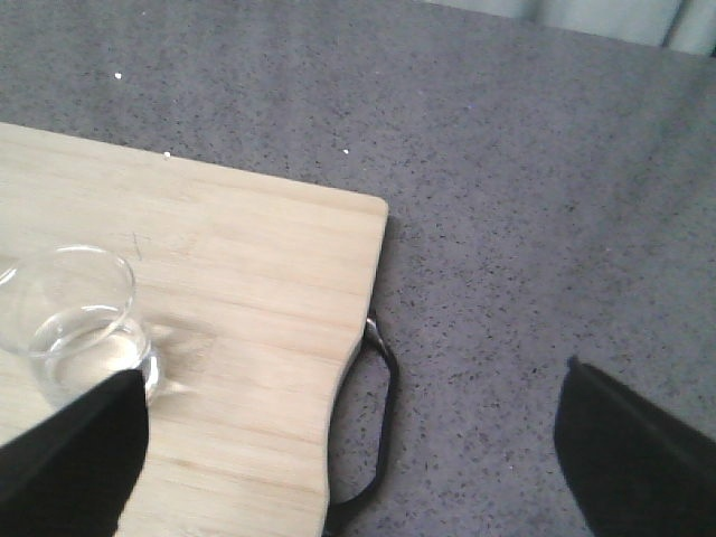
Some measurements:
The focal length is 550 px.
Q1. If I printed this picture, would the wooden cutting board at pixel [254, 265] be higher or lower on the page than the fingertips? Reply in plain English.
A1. In the picture, the wooden cutting board at pixel [254, 265] appears higher than the fingertips.

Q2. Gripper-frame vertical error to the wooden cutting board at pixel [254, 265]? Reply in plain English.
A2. The gripper should go 3.4 cm down.

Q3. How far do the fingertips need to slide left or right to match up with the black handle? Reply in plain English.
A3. It's 0.7 cm to the left.

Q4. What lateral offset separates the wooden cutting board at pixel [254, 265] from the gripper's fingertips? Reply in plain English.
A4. Approximately 5.4 cm to the left.

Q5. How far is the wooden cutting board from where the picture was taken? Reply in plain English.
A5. It's 28.5 cm away.

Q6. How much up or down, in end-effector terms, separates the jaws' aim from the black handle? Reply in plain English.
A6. Jog 9.7 cm down.

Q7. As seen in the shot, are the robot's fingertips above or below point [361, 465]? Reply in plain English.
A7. The robot's fingertips appear above point [361, 465] in the shot.

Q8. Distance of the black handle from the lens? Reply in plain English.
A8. Close to 21.5 cm.

